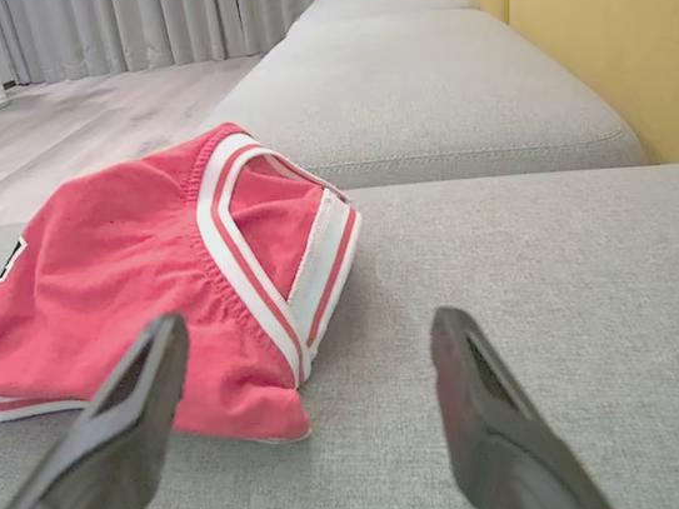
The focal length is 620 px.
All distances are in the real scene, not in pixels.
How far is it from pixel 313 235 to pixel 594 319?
5.14 inches

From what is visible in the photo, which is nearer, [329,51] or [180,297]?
[180,297]

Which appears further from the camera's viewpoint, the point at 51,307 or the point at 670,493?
the point at 51,307

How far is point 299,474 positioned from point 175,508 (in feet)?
0.148

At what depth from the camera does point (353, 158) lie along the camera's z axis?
2.217 ft

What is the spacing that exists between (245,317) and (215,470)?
5.8cm

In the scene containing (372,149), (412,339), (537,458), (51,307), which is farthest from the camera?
(372,149)

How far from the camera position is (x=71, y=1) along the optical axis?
3.616 meters

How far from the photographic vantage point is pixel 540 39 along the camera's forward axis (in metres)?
1.247

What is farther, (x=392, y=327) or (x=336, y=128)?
(x=336, y=128)

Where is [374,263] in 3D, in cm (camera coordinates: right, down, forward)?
(1.9, 0.5, 34.3)

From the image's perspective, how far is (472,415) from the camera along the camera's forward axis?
0.085 meters

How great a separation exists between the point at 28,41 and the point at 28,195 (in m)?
2.414

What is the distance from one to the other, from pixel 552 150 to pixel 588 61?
37.1cm

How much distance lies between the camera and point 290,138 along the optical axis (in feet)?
2.352

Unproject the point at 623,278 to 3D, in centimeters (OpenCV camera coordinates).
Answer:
(13.8, 1.2, 30.7)

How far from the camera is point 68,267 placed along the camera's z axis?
0.243 metres

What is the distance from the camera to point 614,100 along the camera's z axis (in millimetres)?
837

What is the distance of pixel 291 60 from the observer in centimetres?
112.2

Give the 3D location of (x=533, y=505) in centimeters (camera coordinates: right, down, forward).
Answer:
(2.3, 3.0, 7.3)

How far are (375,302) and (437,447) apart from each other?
0.321 feet

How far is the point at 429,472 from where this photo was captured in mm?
214

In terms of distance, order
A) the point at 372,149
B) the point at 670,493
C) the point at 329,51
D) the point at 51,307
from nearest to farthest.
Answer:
the point at 670,493 → the point at 51,307 → the point at 372,149 → the point at 329,51
